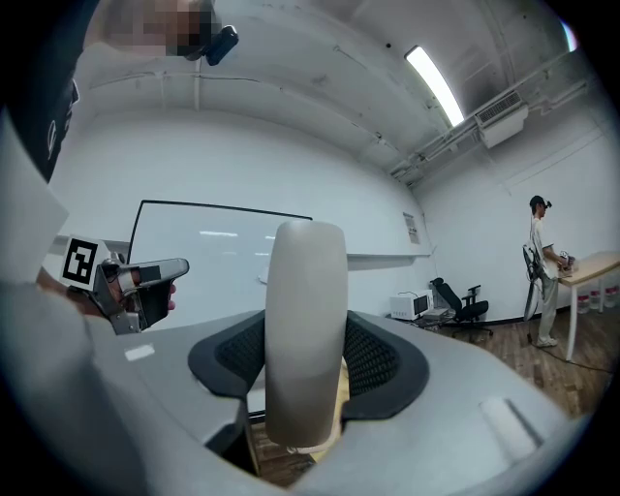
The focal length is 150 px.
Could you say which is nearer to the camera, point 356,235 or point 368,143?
point 356,235

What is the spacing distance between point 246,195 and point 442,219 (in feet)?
11.34

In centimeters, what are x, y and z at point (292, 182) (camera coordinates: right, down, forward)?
(-17.9, -64.3, 139.3)

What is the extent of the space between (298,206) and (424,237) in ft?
8.93

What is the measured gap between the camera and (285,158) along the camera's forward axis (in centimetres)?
146.2

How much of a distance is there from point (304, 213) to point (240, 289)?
0.86m

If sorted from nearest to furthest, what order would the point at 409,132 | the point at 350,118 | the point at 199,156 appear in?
the point at 199,156
the point at 350,118
the point at 409,132

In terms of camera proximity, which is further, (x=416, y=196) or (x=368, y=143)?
(x=416, y=196)

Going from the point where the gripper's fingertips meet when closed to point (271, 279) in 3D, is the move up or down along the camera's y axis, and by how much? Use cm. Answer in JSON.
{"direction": "up", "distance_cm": 3.3}

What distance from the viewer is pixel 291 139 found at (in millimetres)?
1621

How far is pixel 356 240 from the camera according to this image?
5.093 ft

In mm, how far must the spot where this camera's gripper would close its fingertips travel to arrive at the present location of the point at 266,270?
834

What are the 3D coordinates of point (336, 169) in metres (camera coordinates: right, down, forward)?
(0.359, -1.049, 1.824)

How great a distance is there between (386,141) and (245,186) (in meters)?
2.06

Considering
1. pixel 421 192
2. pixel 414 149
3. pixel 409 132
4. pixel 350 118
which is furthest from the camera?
pixel 421 192

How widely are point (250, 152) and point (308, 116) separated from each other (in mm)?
1077

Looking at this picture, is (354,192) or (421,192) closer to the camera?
(354,192)

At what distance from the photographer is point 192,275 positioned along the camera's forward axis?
68.7 cm

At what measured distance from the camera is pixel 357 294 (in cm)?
157.2

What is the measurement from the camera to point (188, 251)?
27.99 inches

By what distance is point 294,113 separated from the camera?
156.6 cm

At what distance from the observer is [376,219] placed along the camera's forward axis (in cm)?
187.5

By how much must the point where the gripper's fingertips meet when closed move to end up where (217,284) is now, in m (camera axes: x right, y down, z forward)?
(-0.520, 0.161, 0.635)

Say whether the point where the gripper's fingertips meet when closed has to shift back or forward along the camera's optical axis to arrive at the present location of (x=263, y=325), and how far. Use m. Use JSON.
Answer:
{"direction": "back", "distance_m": 0.023}

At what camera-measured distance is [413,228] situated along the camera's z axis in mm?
2390

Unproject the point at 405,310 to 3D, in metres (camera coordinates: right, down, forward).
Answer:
(1.006, 0.672, 1.316)

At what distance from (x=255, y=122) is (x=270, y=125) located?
20.5 cm
